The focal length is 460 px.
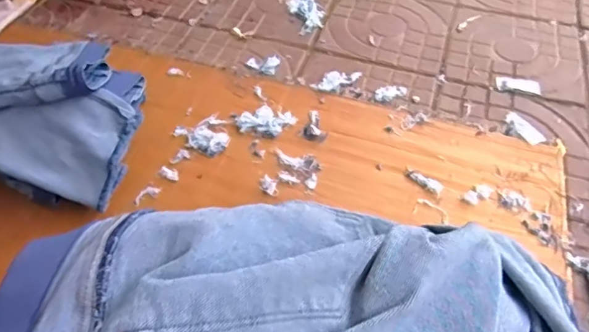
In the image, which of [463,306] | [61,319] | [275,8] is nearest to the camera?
[61,319]

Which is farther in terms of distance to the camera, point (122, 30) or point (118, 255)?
point (122, 30)

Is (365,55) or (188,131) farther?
(365,55)

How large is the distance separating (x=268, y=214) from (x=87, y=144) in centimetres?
63.5

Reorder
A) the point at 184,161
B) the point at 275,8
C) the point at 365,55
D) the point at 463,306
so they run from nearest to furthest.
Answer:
the point at 463,306, the point at 184,161, the point at 365,55, the point at 275,8

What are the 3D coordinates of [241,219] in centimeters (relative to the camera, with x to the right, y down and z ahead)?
(-3.5, 3.5, 30.4)

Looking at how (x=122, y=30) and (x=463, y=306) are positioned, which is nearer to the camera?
(x=463, y=306)

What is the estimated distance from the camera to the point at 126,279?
27.5 cm

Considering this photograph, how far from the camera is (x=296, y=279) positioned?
26.4 cm

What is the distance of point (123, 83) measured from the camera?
3.208ft

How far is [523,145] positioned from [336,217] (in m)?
0.74

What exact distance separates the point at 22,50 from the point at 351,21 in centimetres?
82.7

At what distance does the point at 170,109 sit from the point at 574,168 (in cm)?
82.1

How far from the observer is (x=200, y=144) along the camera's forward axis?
0.94m

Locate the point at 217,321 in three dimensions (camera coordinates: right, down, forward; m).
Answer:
(-0.041, 0.081, 0.244)

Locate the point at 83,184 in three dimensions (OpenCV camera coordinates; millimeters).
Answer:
(-374, 33, 796)

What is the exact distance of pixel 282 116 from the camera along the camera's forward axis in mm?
985

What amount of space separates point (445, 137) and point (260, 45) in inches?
20.27

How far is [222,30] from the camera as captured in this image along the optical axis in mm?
1234

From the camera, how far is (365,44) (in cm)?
117.8

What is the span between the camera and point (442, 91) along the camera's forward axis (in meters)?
1.06

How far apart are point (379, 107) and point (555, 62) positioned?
1.526ft

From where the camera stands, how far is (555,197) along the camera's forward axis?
0.86 m
